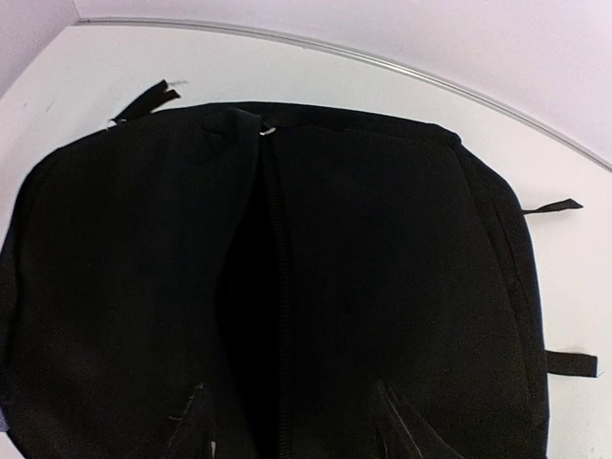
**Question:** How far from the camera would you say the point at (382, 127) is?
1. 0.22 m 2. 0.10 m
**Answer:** 1.

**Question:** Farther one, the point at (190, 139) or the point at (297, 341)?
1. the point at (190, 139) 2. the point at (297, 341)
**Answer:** 1.

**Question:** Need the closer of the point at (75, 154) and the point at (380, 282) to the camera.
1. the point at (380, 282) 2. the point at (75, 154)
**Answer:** 1.

